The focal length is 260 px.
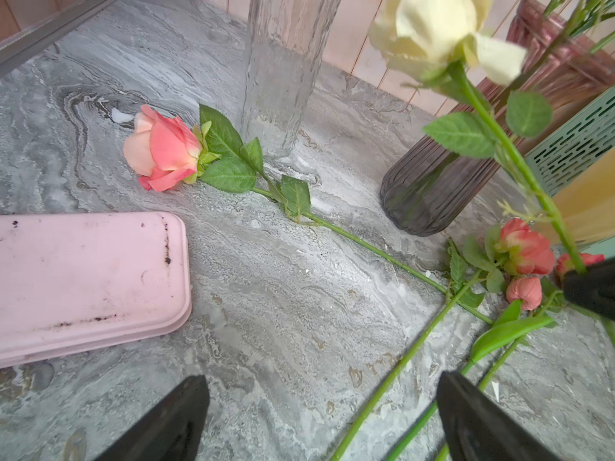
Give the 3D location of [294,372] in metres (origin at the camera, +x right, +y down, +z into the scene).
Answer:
(-0.010, 0.110, 0.214)

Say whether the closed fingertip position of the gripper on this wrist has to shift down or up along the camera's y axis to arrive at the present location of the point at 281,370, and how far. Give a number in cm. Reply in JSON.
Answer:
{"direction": "down", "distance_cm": 5.6}

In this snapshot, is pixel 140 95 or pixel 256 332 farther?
pixel 140 95

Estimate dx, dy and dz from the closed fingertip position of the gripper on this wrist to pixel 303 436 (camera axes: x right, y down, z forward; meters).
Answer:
(-0.008, 0.094, 0.100)

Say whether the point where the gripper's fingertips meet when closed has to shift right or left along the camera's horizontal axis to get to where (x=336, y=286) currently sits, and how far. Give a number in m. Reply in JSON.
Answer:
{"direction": "right", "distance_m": 0.025}

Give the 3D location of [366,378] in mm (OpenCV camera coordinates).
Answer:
(53, 125, 228)

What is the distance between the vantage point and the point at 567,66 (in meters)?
0.170

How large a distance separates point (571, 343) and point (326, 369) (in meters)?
0.360

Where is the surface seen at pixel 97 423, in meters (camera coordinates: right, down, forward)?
(-0.131, 0.113, 0.167)

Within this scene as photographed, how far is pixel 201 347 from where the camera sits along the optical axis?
0.204 metres

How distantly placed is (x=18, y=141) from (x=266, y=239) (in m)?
0.228

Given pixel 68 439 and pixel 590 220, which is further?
pixel 590 220

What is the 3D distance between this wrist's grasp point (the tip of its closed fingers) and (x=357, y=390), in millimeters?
154

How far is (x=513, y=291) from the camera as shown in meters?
0.316

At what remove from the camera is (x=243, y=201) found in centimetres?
28.3

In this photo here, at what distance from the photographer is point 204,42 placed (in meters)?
0.400

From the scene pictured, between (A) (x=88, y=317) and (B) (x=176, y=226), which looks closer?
(A) (x=88, y=317)

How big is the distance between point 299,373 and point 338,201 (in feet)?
0.615

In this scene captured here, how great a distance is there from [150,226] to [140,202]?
5.4cm

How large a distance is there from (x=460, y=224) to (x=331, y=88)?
11.84 inches

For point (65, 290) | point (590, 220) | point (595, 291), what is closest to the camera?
point (595, 291)

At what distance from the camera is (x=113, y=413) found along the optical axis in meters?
0.171

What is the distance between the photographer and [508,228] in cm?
34.3

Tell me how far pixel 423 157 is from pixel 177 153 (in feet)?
0.813

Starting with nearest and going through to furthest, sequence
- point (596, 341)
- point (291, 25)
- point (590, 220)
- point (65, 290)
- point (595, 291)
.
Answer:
point (595, 291)
point (65, 290)
point (291, 25)
point (590, 220)
point (596, 341)

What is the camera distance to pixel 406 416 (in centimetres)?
22.1

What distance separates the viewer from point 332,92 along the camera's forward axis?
1.464ft
